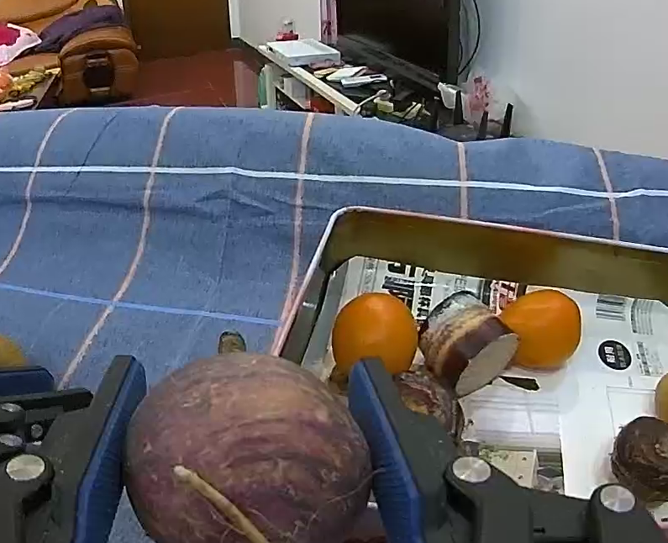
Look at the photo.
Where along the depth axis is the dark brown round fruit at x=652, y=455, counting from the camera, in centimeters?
15.2

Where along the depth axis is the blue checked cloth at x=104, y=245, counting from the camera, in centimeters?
27.8

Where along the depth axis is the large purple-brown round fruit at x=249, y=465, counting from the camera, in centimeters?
7.8

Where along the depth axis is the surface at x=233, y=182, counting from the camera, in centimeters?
28.0

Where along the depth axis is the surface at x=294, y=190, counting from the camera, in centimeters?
27.9

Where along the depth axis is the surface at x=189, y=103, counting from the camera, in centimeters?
294.8

